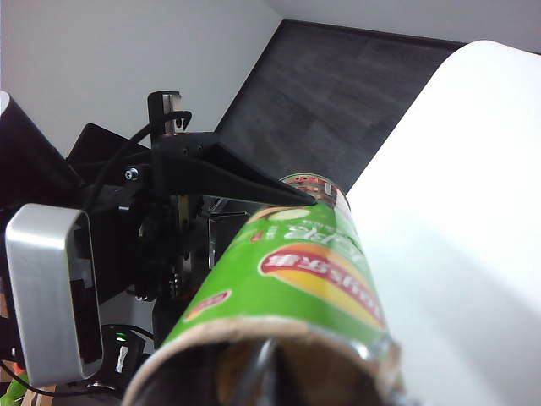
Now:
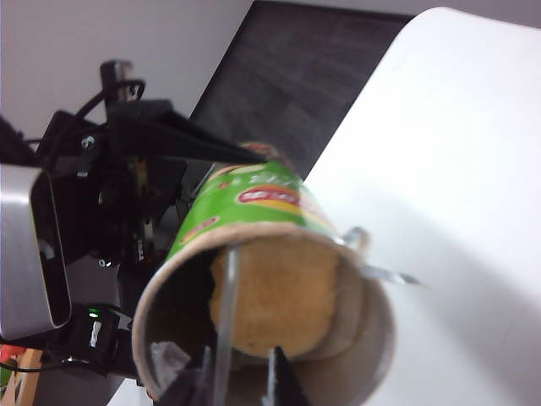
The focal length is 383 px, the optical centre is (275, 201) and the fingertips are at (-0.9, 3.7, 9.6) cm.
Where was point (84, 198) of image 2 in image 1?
[125, 231]
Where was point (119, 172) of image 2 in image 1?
[160, 206]
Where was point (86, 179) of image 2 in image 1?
[127, 213]
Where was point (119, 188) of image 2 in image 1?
[160, 222]
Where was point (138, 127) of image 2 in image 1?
[183, 165]
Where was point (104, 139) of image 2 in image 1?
[148, 172]
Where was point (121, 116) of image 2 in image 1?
[167, 152]
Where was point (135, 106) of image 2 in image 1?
[182, 140]
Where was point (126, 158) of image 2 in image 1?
[168, 193]
